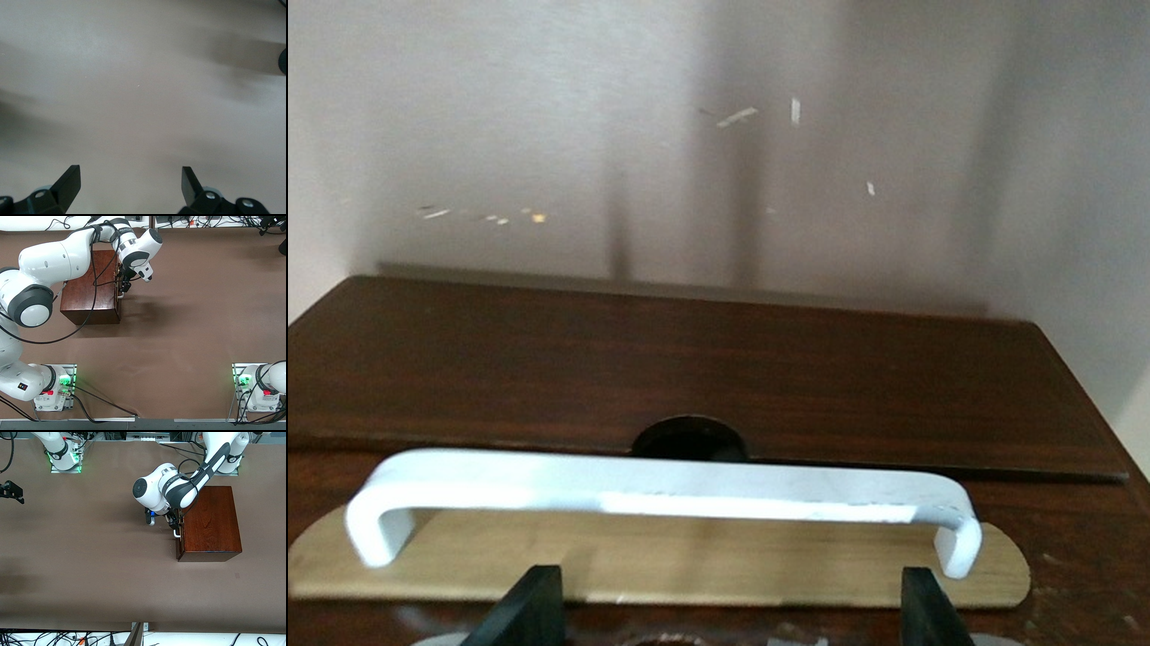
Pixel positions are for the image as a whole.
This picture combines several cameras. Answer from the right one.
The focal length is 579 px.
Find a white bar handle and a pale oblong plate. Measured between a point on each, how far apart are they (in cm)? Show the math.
White bar handle: at (661, 490), depth ~ 14.4 cm
Pale oblong plate: at (661, 563), depth ~ 16.2 cm
Difference across the image ~ 2.5 cm
Depth difference = 16.2 - 14.4 = 1.8 cm
Total distance = sqrt(difference across the image**2 + depth difference**2) = sqrt(2.5**2 + 1.8**2) = 3.1 cm
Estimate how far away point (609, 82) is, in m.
0.23
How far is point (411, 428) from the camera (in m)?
0.19
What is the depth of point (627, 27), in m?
0.22
